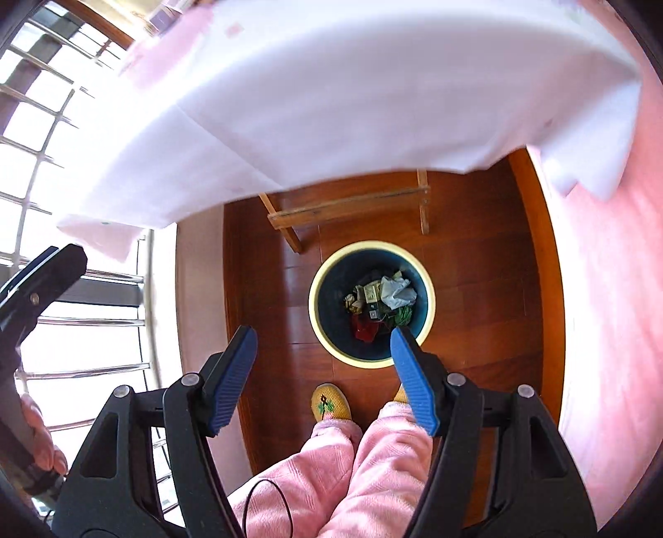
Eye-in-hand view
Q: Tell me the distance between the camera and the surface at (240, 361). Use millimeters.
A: about 94 mm
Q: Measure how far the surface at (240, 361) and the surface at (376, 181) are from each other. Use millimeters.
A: about 760 mm
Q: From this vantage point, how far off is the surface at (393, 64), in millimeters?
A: about 92 mm
